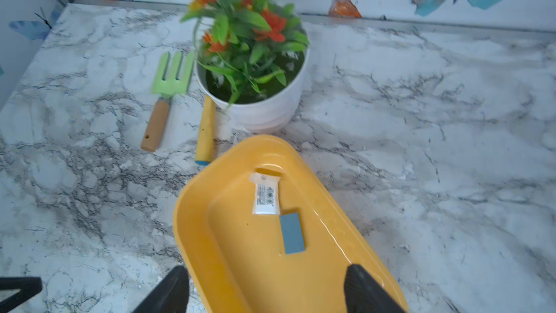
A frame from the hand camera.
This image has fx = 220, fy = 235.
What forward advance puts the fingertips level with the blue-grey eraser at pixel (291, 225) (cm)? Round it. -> 15
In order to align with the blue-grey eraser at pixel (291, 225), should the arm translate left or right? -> right
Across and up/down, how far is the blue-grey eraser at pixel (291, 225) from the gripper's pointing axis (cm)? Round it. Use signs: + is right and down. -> (4, 11)
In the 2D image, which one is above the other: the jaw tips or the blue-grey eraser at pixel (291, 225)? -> the blue-grey eraser at pixel (291, 225)
